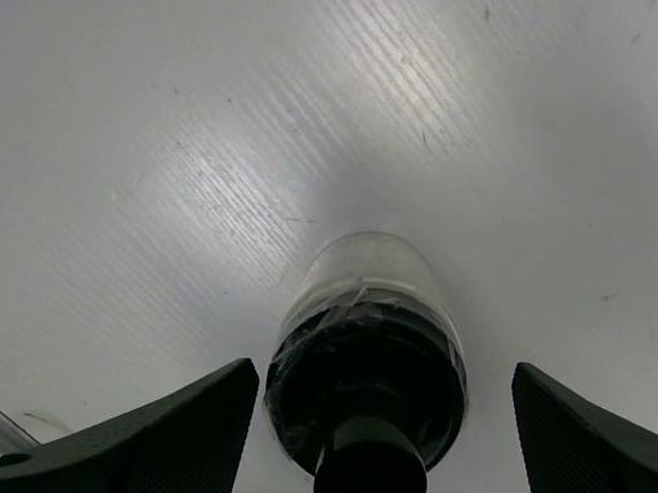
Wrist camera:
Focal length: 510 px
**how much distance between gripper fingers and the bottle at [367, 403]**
Looks like 3.0 cm.

